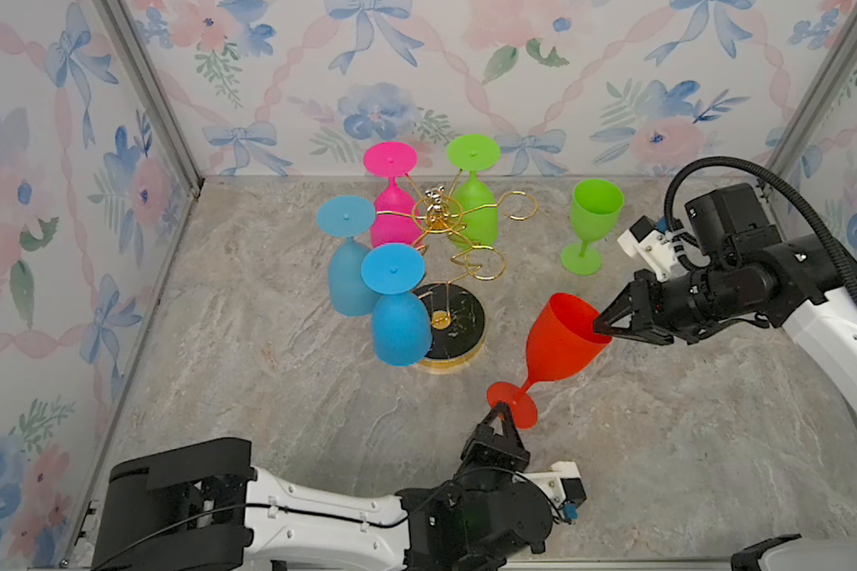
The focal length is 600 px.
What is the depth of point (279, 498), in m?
0.47
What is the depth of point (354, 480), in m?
0.86
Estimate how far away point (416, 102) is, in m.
1.13
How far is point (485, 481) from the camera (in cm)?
67.3
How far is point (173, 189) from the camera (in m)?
1.21
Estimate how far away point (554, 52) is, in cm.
105.1
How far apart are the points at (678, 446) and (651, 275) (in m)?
0.37
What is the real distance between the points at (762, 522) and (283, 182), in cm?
101.0
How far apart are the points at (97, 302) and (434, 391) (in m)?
0.54
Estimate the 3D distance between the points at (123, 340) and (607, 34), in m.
0.97
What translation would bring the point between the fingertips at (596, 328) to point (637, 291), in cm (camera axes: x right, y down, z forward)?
3.2, -5.0, -5.7
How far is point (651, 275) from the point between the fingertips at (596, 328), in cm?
10.7
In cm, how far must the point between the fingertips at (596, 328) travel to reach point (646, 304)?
10.8
